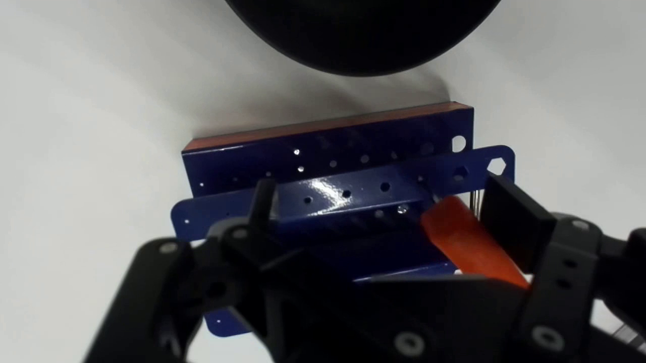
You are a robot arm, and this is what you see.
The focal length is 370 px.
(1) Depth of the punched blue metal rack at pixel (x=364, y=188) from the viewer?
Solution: 22.0 centimetres
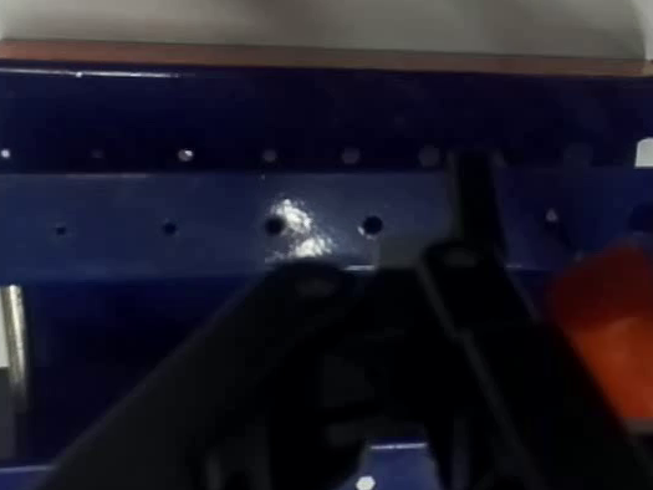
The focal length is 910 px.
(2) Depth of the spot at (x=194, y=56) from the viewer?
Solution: 25.7 centimetres
